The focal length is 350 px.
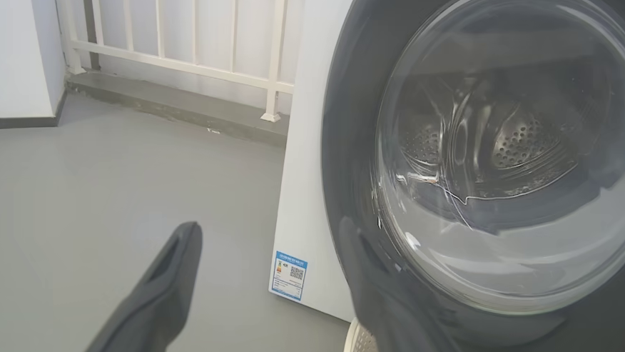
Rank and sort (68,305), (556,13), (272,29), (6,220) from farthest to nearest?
(272,29), (6,220), (68,305), (556,13)

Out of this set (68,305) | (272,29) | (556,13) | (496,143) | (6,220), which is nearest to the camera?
(556,13)

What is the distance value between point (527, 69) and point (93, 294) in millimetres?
790

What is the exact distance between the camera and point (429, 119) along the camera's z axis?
499 mm

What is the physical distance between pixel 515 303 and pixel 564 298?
0.200ft

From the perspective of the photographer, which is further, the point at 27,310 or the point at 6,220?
the point at 6,220

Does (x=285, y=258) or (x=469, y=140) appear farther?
(x=285, y=258)

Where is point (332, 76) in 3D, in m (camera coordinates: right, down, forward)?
(0.024, -0.127, 0.455)

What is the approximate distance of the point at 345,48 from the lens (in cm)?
43.4

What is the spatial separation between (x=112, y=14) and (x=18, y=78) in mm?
435

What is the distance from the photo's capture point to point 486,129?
0.490m

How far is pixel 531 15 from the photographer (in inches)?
15.63

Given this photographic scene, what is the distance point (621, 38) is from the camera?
38.2 centimetres

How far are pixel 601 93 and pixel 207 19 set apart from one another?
115.5 centimetres

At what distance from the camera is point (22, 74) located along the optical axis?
3.571 feet

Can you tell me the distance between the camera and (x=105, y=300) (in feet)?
2.091

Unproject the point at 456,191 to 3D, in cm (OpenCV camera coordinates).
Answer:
(20.6, 2.3, 53.0)

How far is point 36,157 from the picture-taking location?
3.409 feet

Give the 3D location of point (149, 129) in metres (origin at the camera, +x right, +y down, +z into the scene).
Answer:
(-0.636, -0.180, 1.326)

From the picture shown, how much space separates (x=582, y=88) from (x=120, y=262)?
0.832 meters

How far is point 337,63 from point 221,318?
49.6cm

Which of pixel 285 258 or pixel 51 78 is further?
pixel 51 78

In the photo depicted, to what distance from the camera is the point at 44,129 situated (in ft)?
3.960
